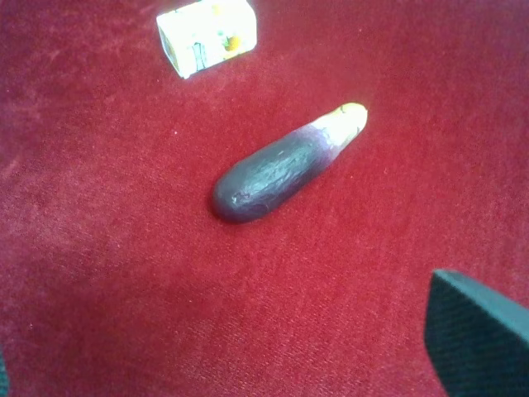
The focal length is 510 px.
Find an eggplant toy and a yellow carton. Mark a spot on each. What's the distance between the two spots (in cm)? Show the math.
Eggplant toy: at (286, 169), depth ≈ 36.6 cm
Yellow carton: at (207, 33), depth ≈ 43.5 cm
Offset across the image ≈ 13.8 cm
Depth offset = 43.5 − 36.6 = 6.9 cm
Straight-line distance = √(offset across the image² + depth offset²) = √(13.8² + 6.9²) = 15.4 cm
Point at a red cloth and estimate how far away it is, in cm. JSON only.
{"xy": [99, 248], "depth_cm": 38.0}
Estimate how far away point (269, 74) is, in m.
0.460
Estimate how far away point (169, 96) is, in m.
0.448
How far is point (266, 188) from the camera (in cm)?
36.1
